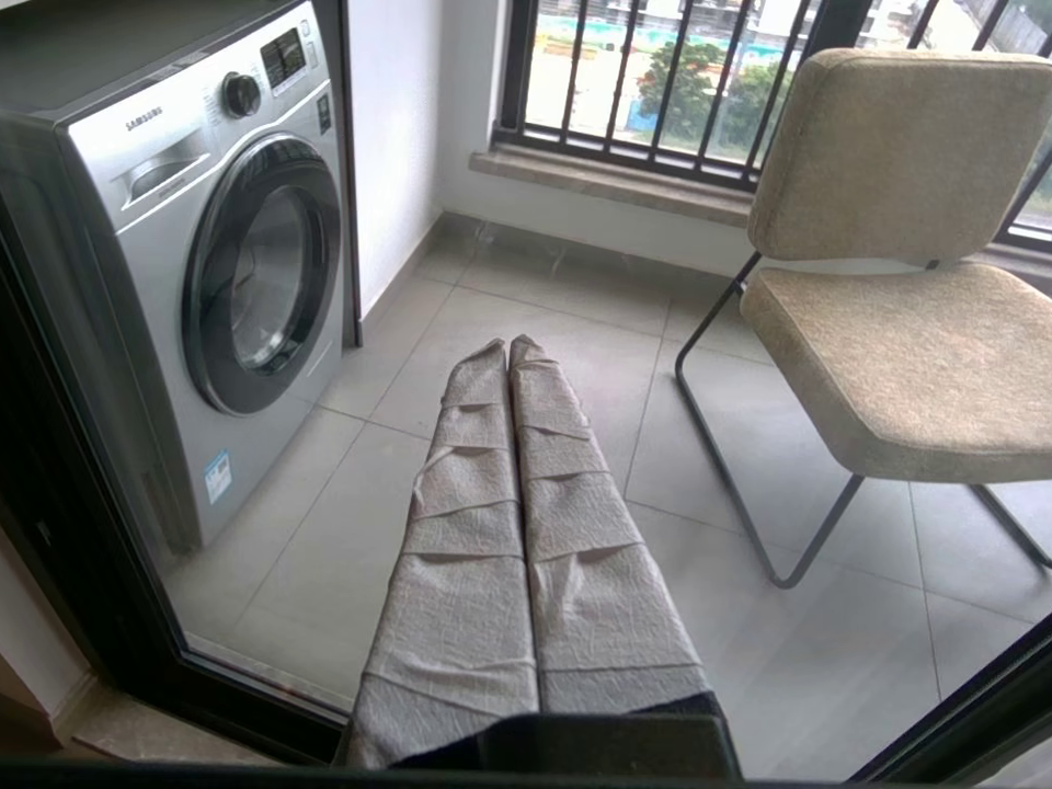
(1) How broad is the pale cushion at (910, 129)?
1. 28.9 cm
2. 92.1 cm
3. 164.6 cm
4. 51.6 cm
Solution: 4.
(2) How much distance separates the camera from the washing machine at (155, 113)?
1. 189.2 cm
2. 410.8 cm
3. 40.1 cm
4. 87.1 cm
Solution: 4.
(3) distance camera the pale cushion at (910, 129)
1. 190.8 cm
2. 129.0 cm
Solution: 2.
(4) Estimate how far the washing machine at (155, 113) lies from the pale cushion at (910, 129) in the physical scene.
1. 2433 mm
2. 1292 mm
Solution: 2.
